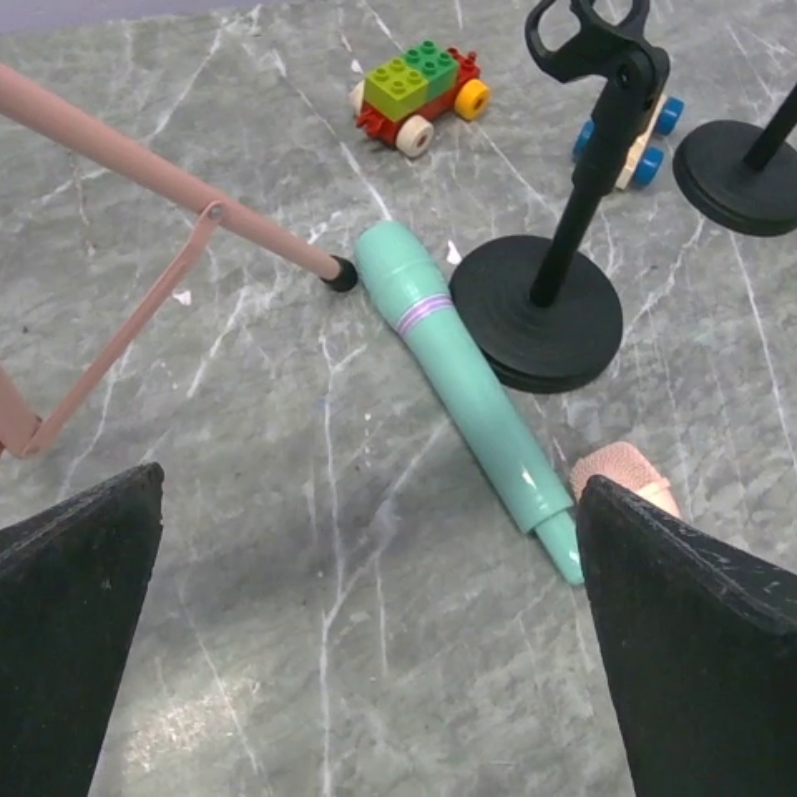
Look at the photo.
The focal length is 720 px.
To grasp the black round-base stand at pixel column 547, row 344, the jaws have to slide right.
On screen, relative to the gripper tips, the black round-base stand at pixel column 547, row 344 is higher.
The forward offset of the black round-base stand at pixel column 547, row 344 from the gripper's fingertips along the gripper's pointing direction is 22 centimetres.
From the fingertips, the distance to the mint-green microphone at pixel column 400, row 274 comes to 29 centimetres.
